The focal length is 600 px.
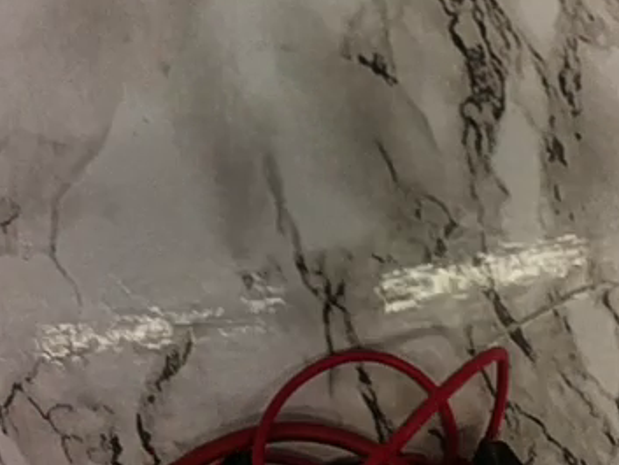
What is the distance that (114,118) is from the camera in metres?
0.106

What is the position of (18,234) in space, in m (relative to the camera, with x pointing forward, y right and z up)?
(0.105, -0.055, -0.001)

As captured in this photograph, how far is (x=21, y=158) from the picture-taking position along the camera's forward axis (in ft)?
0.349

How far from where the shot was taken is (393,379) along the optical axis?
0.334 ft

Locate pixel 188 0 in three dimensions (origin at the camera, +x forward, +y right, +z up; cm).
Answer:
(10.7, -2.3, 4.3)

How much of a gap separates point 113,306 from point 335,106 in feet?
0.175

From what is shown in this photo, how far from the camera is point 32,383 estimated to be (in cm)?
10.4

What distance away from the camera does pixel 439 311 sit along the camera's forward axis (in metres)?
0.102

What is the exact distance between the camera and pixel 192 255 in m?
0.104

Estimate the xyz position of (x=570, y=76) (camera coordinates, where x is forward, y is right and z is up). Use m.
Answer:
(0.104, 0.049, 0.029)

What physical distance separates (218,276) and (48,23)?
0.197 feet

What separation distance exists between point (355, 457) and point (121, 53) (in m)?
0.084

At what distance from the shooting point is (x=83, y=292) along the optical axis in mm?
104

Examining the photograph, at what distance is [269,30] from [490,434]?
0.271 ft

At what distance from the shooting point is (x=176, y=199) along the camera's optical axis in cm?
10.5

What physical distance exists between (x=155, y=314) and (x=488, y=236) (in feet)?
0.196

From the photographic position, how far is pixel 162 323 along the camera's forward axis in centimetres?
10.4

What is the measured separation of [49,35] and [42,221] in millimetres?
36
